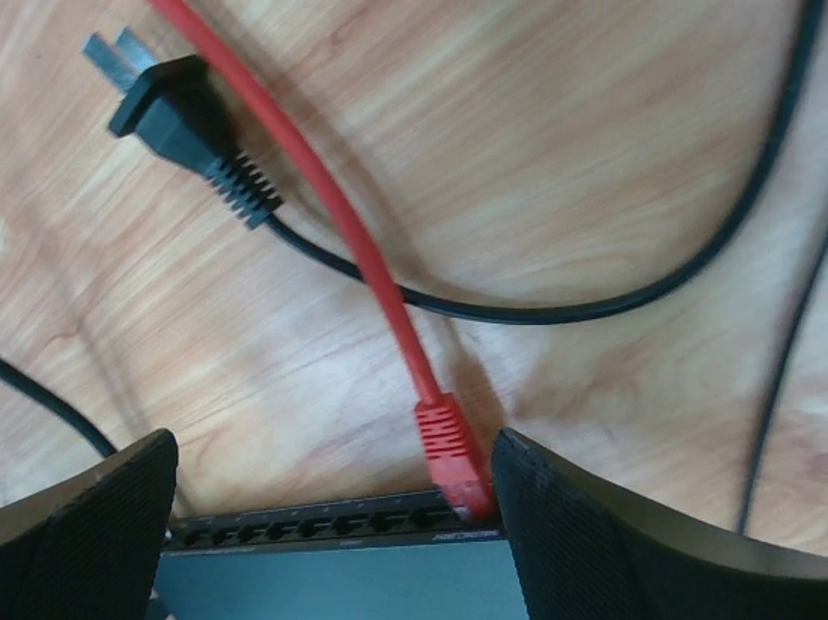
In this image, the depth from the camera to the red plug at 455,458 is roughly 15 centimeters.
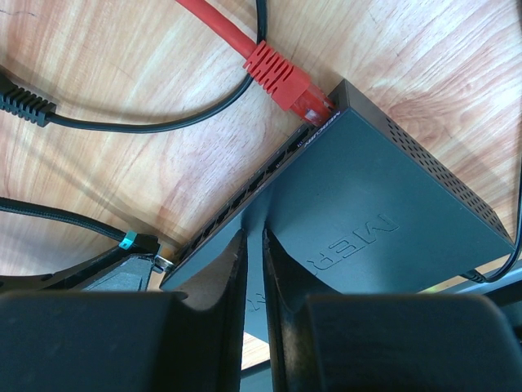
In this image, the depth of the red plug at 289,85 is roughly 11 centimeters.
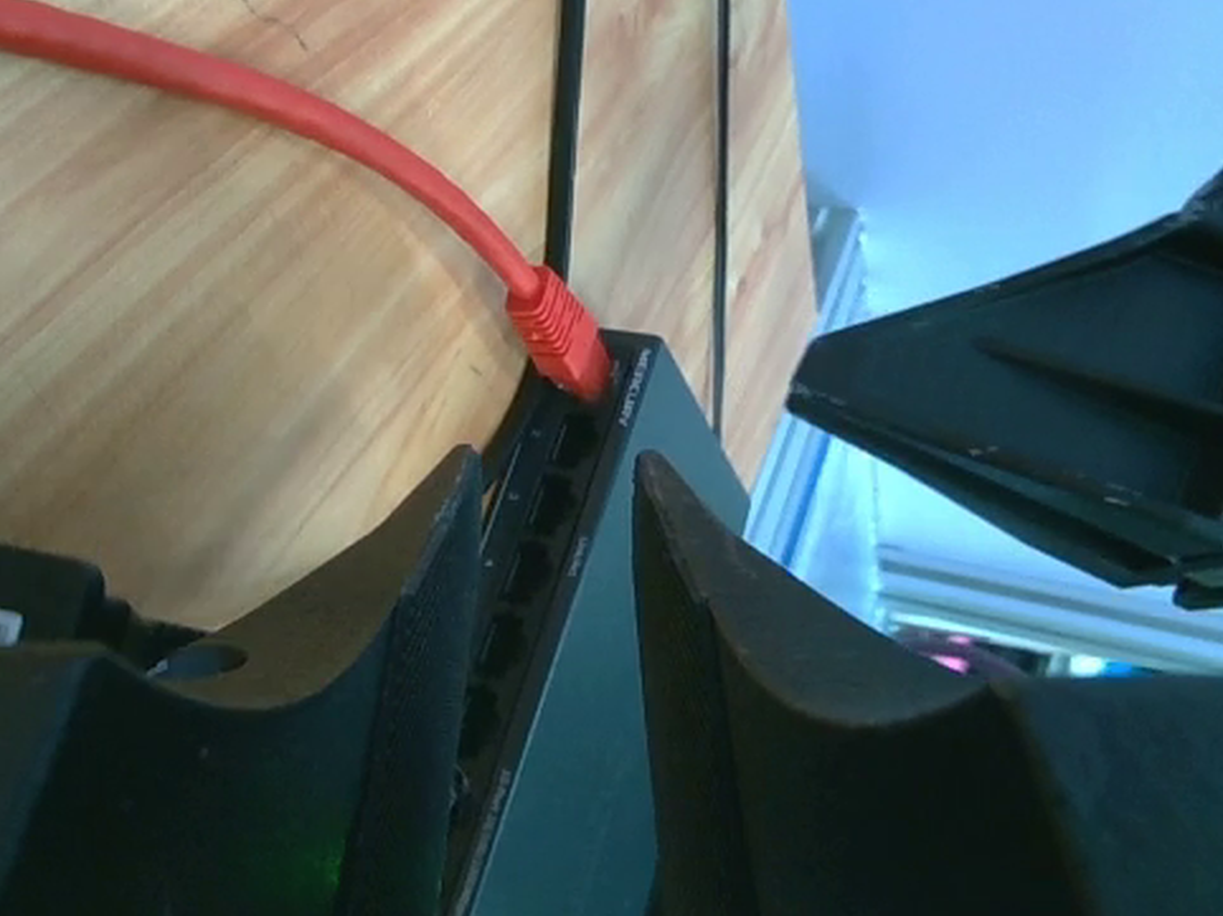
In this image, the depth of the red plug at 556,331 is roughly 19 centimeters.
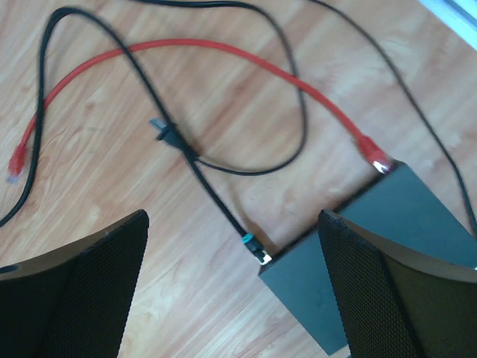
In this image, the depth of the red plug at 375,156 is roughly 23 centimeters.
